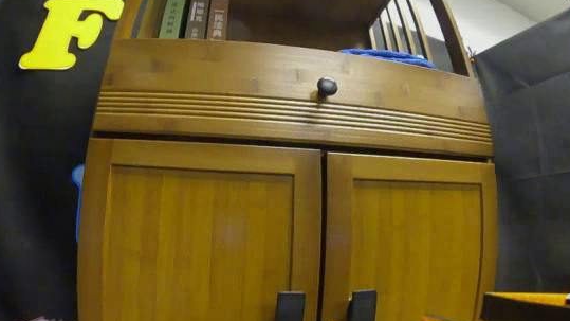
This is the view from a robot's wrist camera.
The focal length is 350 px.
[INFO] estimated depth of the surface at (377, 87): 44.7 cm.
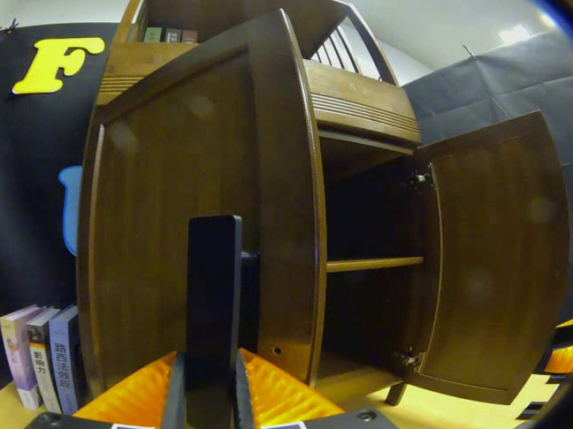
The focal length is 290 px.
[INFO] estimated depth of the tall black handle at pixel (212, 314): 11.1 cm.
